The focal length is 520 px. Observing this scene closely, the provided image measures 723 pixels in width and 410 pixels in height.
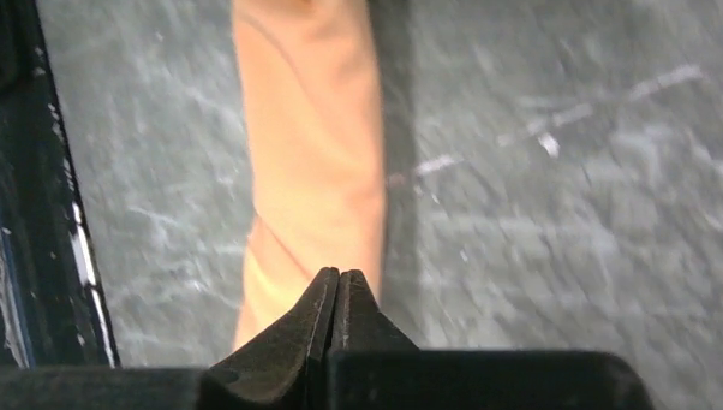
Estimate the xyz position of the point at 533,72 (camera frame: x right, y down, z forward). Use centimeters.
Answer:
(7.5, -5.7, 22.7)

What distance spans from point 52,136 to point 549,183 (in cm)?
28.7

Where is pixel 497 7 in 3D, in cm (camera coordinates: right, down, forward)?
(6.1, -8.8, 23.3)

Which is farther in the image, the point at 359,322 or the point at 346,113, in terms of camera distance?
the point at 346,113

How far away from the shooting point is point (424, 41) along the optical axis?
0.243 metres

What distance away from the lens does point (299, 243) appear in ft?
0.773

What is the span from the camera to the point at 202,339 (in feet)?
0.908

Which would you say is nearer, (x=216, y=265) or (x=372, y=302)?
(x=372, y=302)

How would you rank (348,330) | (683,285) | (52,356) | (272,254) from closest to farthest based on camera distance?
(348,330) → (683,285) → (272,254) → (52,356)

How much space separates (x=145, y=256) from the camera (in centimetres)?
29.2

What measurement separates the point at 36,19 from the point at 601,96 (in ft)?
1.091

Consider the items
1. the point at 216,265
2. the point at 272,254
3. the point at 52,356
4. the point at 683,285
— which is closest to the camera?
the point at 683,285

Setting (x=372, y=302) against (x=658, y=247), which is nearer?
(x=372, y=302)

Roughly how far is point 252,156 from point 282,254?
1.91 inches

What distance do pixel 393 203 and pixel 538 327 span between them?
0.084 m

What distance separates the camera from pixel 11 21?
0.325 meters

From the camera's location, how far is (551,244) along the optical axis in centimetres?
22.1

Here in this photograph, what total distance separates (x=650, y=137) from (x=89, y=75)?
0.302 meters

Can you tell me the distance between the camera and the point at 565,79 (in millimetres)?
222

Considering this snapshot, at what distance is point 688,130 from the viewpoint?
0.675 ft

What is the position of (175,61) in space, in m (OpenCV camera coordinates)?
(-0.103, -0.079, 0.290)

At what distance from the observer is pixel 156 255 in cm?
28.9

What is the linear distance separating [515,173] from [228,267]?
0.152m
